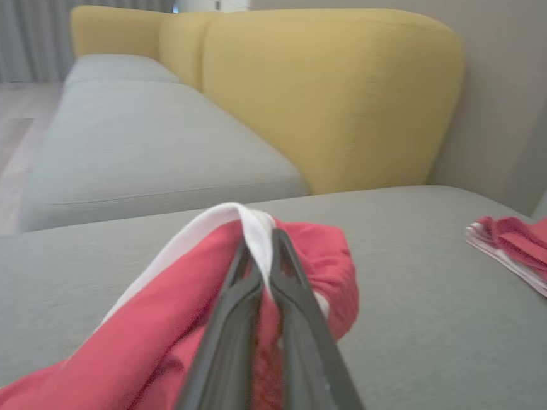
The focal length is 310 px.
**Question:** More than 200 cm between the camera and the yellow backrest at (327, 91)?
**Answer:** Nope

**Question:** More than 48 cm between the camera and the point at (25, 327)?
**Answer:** Nope

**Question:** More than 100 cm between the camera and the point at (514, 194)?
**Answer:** Nope

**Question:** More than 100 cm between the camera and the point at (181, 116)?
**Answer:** Nope

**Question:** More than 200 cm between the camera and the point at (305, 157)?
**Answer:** Nope

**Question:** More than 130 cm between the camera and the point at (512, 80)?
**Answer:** Nope

